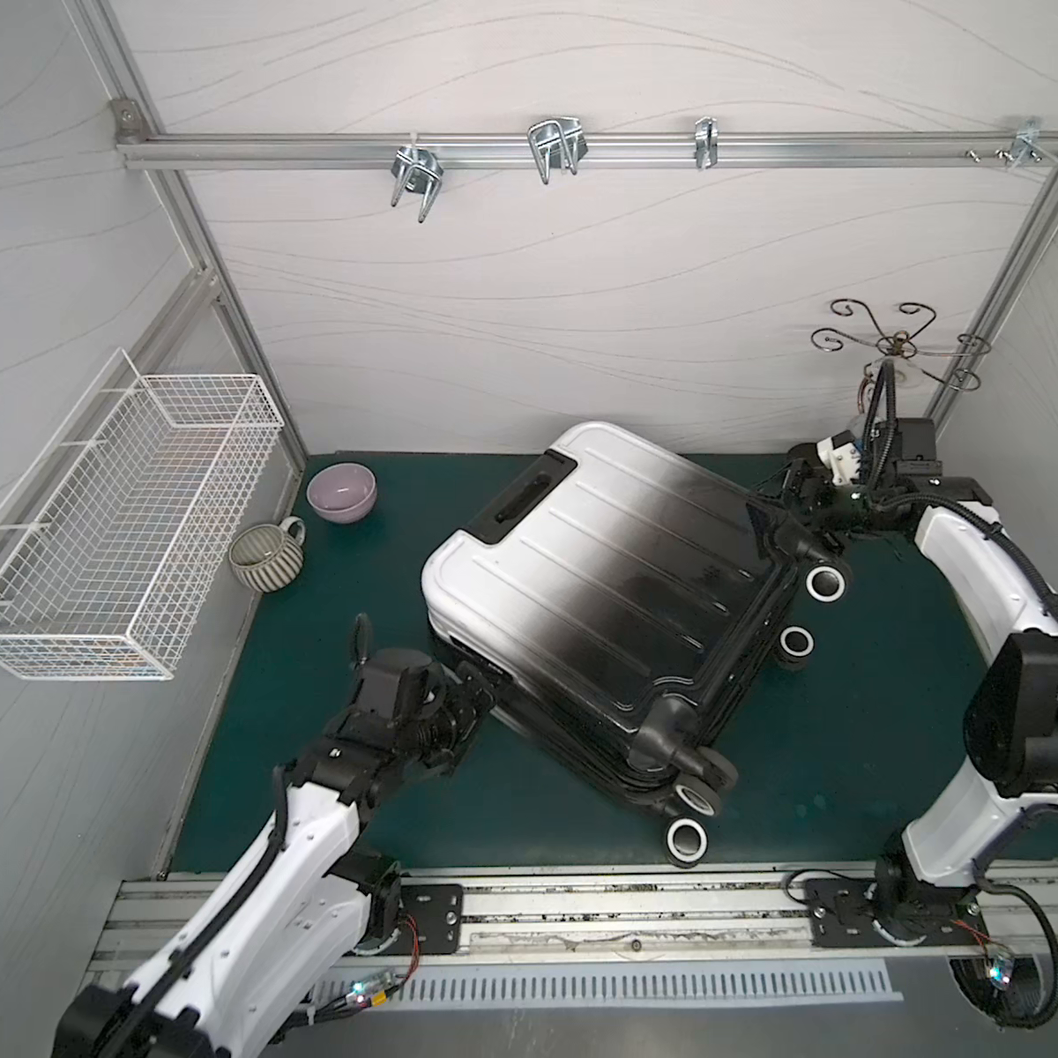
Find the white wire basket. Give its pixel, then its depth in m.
(100, 557), 0.696 m
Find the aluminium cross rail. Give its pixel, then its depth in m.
(134, 151), 0.784 m
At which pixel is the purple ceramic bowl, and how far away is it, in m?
(341, 492), 1.142 m
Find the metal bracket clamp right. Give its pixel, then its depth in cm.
(1029, 143), 78.3 cm
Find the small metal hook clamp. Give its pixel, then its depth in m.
(706, 152), 0.796 m
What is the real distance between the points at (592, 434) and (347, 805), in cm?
59.3
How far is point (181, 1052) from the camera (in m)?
0.39
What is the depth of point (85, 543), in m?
0.69
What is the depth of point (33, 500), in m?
0.64
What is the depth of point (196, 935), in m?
0.44
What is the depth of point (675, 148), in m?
0.81
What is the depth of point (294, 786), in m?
0.56
